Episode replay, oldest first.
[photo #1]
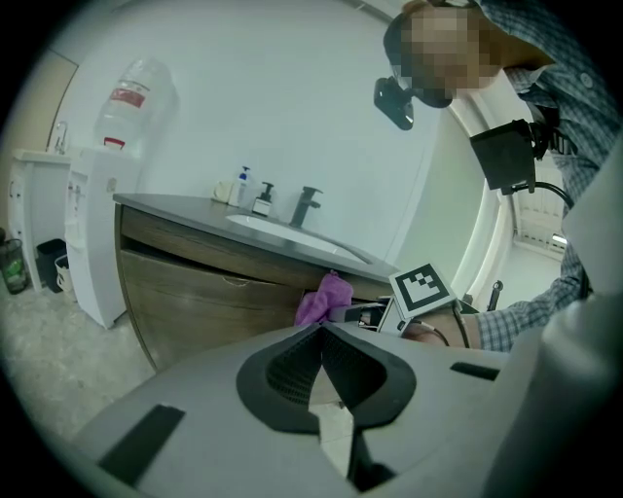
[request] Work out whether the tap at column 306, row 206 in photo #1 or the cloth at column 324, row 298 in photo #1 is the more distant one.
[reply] the tap
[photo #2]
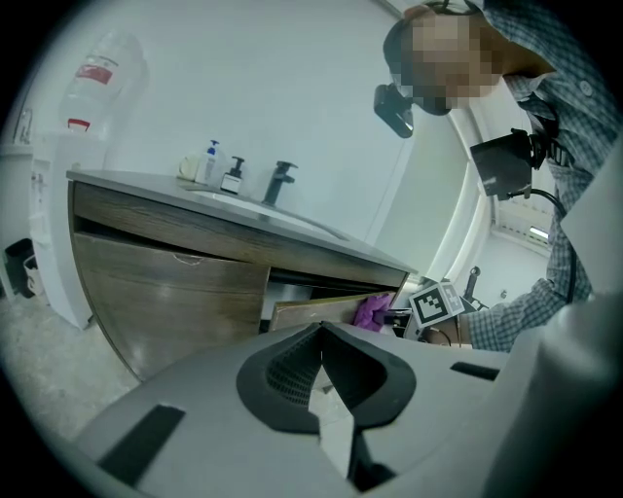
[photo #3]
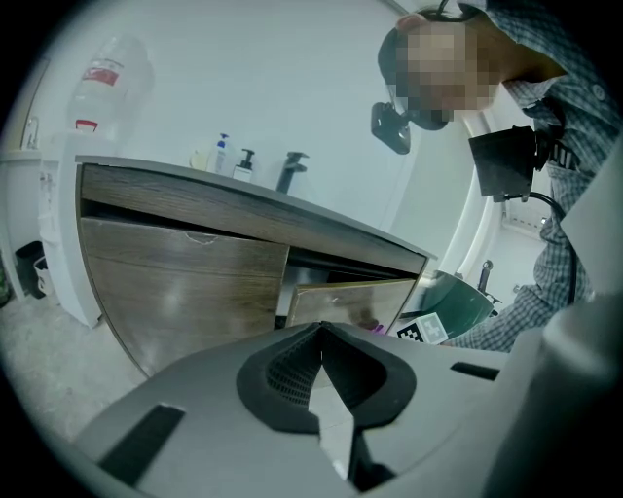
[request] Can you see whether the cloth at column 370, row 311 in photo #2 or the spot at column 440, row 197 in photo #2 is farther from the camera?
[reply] the spot at column 440, row 197 in photo #2
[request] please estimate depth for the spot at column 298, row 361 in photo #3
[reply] 7.9 cm
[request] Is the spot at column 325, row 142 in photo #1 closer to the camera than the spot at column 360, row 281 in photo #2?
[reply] no
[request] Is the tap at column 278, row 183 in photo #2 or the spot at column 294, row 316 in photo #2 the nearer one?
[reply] the spot at column 294, row 316 in photo #2
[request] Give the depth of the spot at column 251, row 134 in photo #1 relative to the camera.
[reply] 53.1 cm
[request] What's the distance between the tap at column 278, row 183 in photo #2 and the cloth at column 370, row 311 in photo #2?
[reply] 53.6 cm
